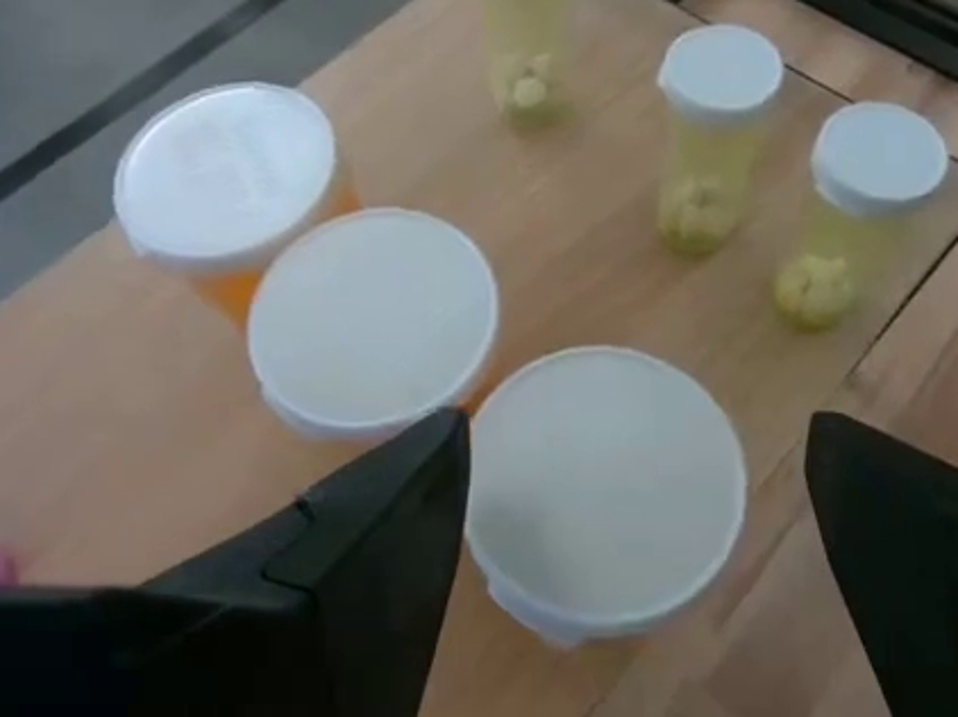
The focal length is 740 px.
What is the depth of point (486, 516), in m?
0.110
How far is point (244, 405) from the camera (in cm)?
19.2
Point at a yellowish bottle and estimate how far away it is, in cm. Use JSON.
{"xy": [881, 153], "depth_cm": 14.9}
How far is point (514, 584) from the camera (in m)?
0.105
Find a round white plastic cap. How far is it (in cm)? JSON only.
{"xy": [609, 473], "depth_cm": 11.1}
